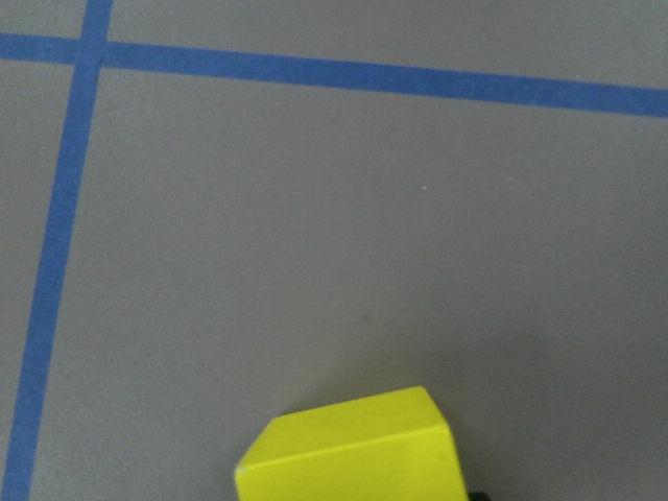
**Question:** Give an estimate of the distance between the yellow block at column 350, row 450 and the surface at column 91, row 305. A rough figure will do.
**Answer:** 11 centimeters or so.

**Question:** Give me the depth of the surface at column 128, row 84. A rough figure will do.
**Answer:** 18 centimeters or so.

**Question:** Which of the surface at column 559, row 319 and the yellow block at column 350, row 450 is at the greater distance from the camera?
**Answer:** The surface at column 559, row 319, I'd say.

